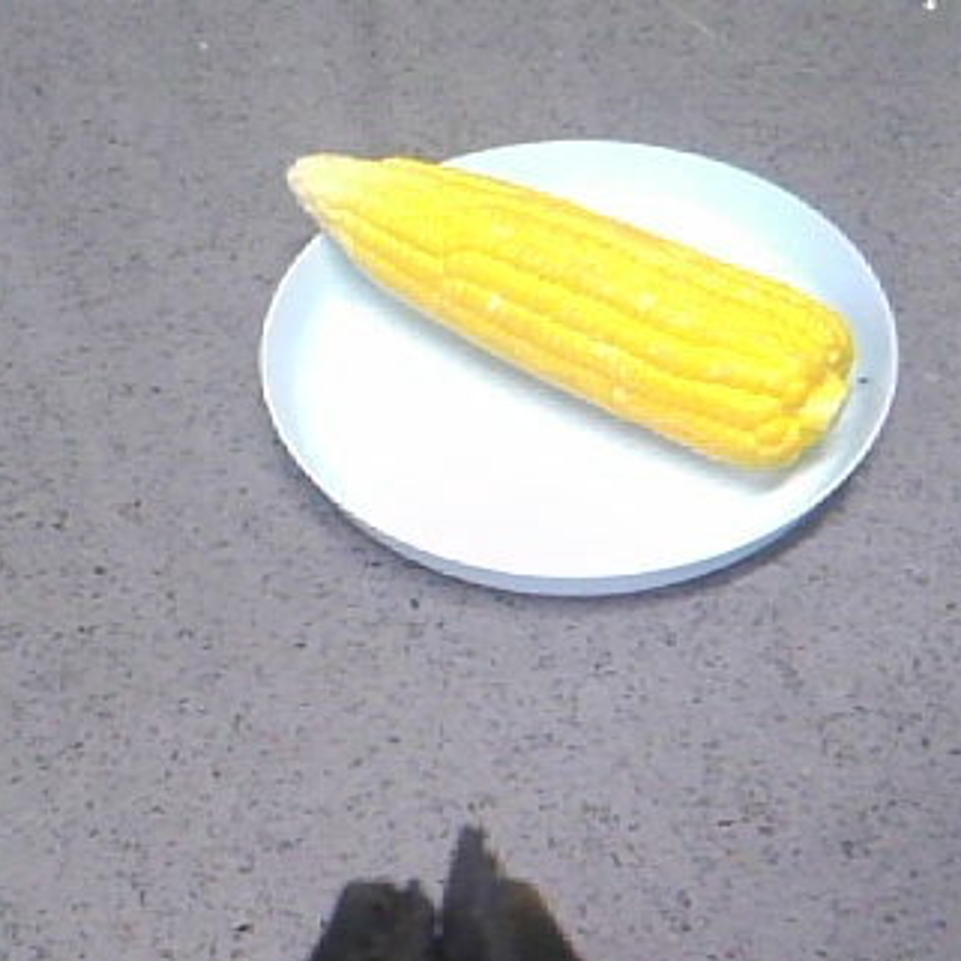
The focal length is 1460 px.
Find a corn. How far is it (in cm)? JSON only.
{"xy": [705, 351], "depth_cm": 38.2}
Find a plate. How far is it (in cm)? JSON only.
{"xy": [453, 456], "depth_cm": 41.7}
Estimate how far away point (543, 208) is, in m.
0.411
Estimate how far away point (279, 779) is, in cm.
36.2
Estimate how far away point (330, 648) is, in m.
0.385
